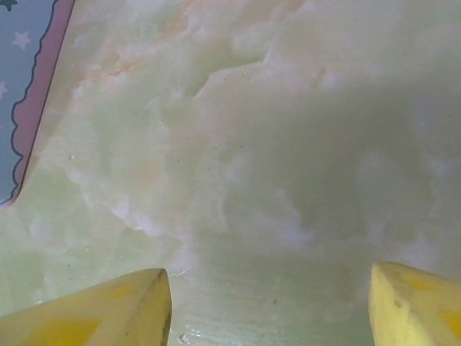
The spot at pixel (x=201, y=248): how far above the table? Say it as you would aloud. zero inches
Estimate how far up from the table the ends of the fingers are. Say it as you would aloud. one inch
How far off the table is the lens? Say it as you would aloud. five inches
